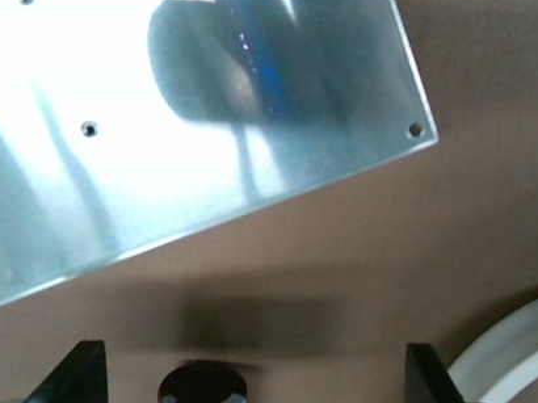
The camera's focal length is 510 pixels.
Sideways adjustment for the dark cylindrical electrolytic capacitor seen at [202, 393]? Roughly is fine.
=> Looks like 2 cm to the left.
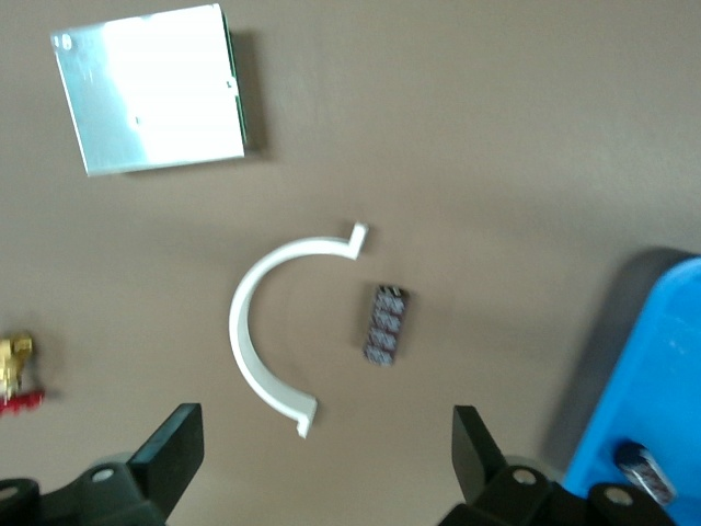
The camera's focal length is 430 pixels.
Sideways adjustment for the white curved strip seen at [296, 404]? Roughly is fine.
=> Looks like 4 cm to the left.
